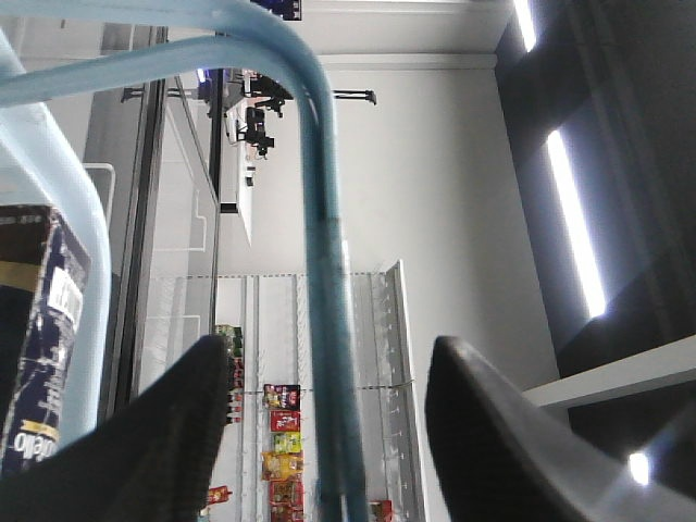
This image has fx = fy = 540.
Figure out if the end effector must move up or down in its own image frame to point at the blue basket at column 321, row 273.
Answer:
up
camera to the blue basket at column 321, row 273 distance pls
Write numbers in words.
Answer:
eleven centimetres
